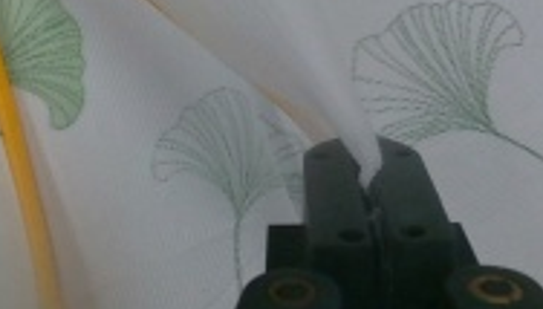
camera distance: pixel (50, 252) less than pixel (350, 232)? no
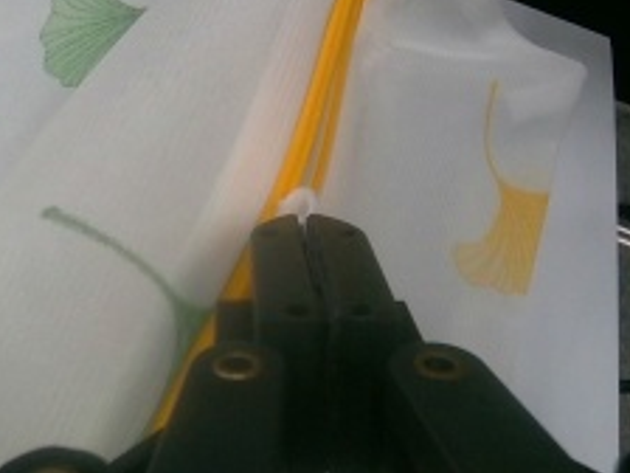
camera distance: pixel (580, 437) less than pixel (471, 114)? yes
